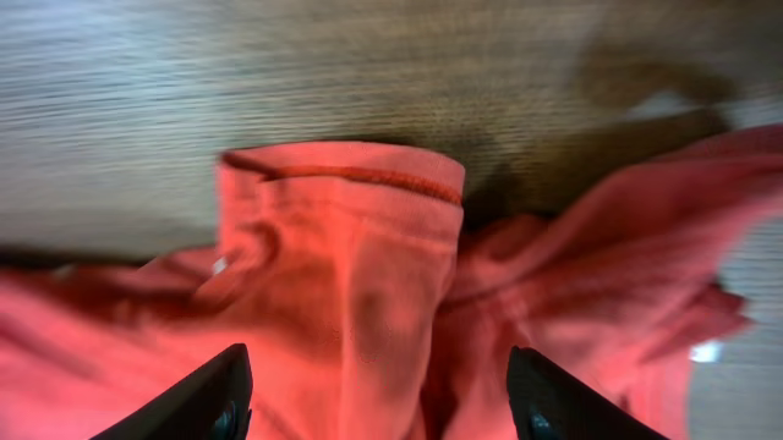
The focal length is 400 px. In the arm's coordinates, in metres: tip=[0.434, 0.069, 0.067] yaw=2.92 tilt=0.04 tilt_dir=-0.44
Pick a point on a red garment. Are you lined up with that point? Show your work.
Red garment: at (379, 322)
Where the gripper would land: (393, 260)
Gap right in the image ~ -0.005 m
Gap up in the image ~ -0.021 m
Image right, in the arm's axes = (cos(yaw), sin(yaw)) = (cos(2.92), sin(2.92)) = (-0.976, 0.220)
Image up, in the arm's axes = (-sin(yaw), cos(yaw)) = (-0.220, -0.976)
Move = gap right * image right + gap up * image up = -0.005 * (-0.976, 0.220) + (-0.021) * (-0.220, -0.976) = (0.009, 0.019) m
Target = tip + move = (0.434, 0.069) + (0.009, 0.019) = (0.443, 0.088) m
Distance to move = sqrt(0.009**2 + 0.019**2) = 0.021 m
Lined up (within 0.02 m)? 0.021 >= 0.02, so no
